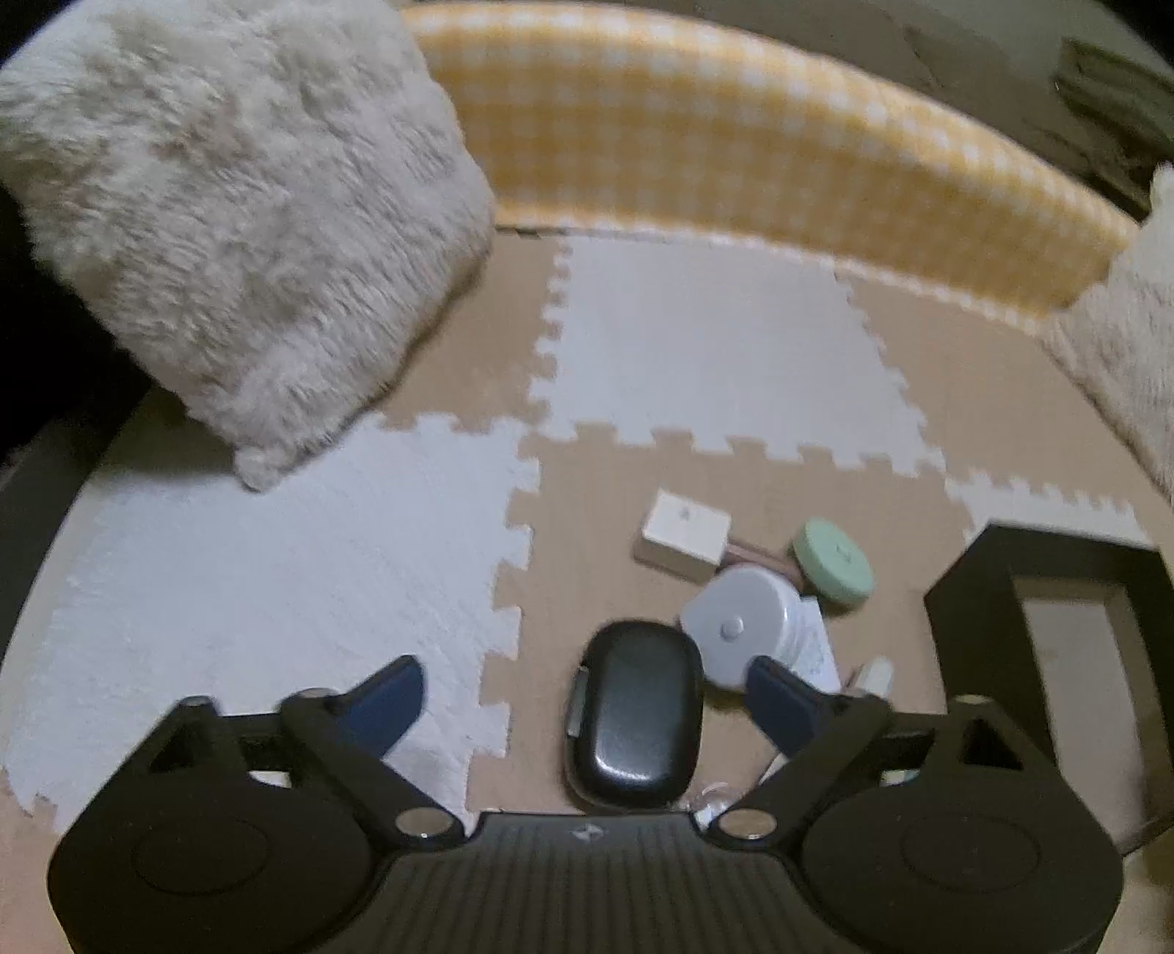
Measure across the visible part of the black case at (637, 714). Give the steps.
Real size ≈ 5.1 cm
Edges: (569, 708), (702, 721)
Size in pixels = √((702 - 569)² + (721 - 708)²) = 134 px
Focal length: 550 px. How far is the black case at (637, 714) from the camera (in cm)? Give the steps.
Depth = focal length × real size / size in pixels = 550 × 5.1 / 134 = 20.9 cm
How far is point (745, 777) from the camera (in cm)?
21.1
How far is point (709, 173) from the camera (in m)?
0.426
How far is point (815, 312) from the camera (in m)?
0.437
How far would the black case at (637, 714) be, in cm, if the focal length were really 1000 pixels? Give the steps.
Depth = focal length × real size / size in pixels = 1000 × 5.1 / 134 = 38.1 cm
